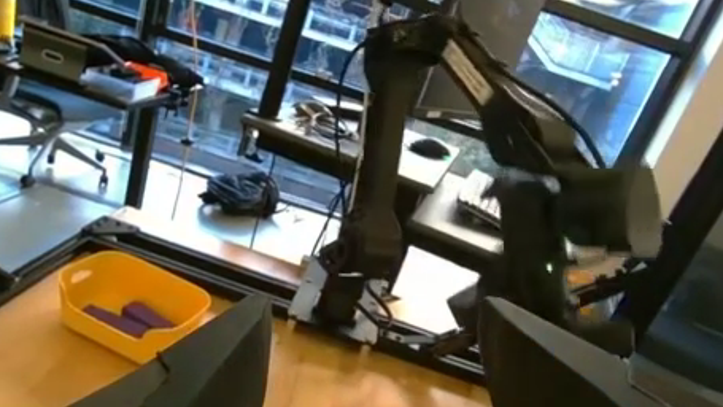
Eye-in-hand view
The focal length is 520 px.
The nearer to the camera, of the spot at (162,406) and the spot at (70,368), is the spot at (162,406).
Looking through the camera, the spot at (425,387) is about 67 centimeters away.
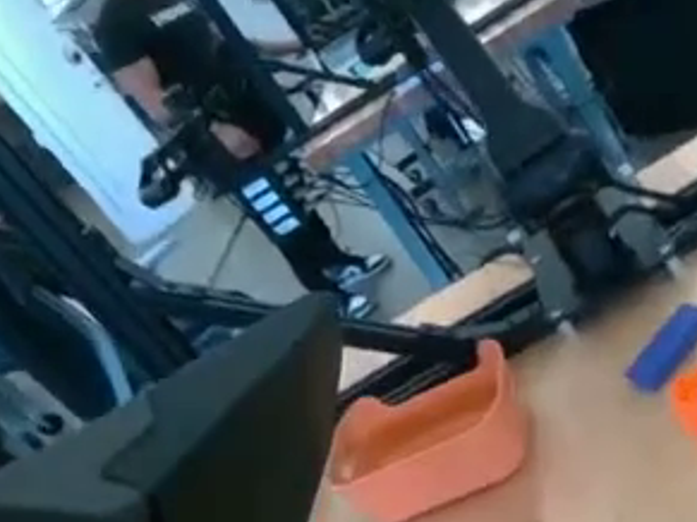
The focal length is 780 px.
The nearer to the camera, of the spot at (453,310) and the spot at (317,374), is the spot at (317,374).
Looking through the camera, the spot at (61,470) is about 6 centimeters away.
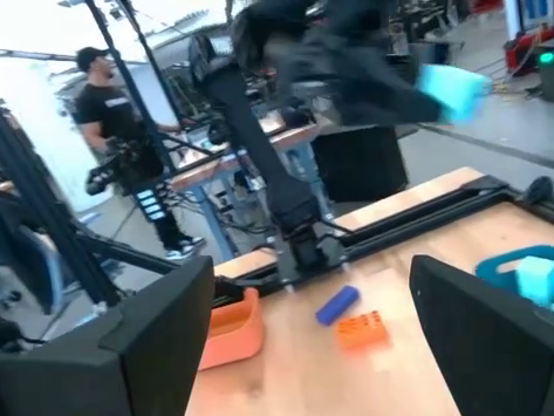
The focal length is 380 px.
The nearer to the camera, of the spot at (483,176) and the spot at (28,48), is the spot at (483,176).
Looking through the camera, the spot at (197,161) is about 202 centimeters away.
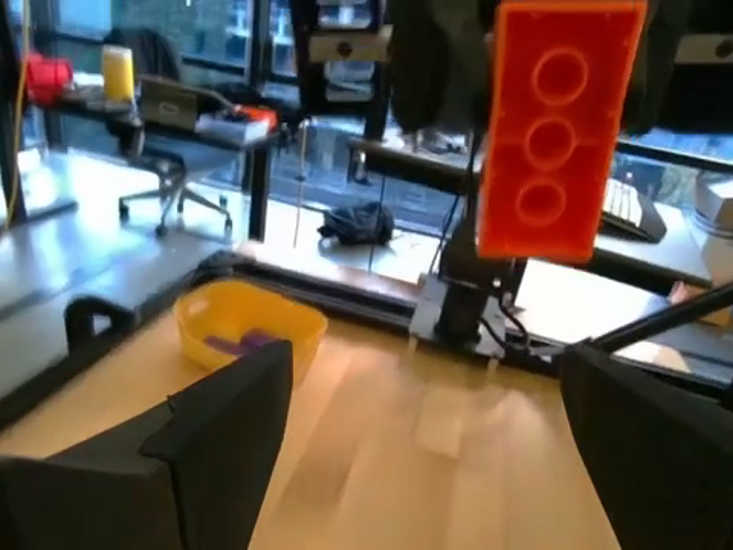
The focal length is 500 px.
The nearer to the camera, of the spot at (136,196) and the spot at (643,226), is the spot at (643,226).
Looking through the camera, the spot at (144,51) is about 290 centimeters away.
